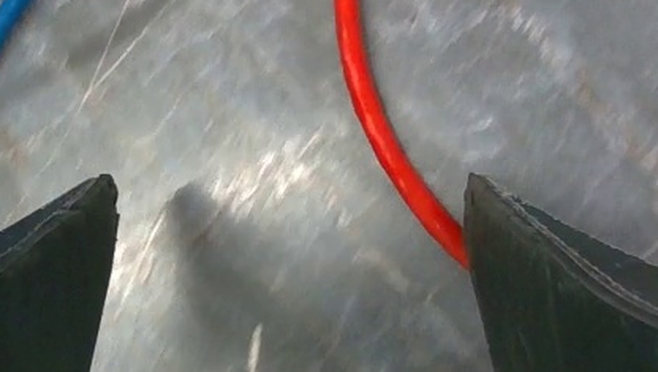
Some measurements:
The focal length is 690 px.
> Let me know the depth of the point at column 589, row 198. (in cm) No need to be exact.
It's 15 centimeters away.
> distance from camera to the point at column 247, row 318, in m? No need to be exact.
I'd estimate 0.16 meters.
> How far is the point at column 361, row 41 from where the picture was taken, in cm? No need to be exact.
The camera is 16 centimeters from the point at column 361, row 41.
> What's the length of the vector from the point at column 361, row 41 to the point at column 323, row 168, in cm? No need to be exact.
They're about 3 centimeters apart.
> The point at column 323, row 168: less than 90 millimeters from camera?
Nope
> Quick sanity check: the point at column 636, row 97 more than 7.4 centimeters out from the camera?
Yep
